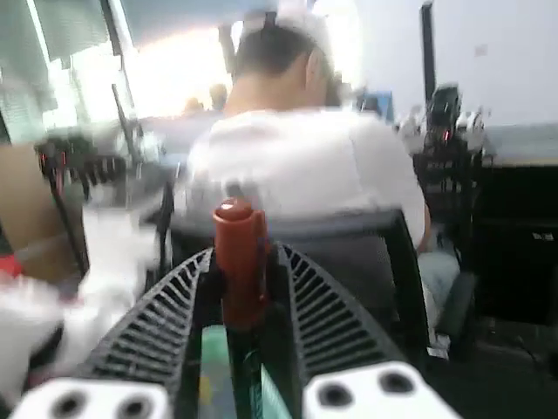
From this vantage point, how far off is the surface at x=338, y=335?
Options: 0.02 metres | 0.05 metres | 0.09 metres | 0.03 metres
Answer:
0.09 metres
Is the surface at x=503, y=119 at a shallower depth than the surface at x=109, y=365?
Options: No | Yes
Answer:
No
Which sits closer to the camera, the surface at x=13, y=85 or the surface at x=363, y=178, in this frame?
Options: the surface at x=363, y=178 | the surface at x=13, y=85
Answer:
the surface at x=363, y=178
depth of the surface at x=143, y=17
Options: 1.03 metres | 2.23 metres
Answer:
2.23 metres
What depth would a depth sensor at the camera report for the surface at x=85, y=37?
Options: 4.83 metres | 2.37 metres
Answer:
2.37 metres
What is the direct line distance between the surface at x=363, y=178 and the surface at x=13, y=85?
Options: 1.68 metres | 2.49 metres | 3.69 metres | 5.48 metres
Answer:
2.49 metres
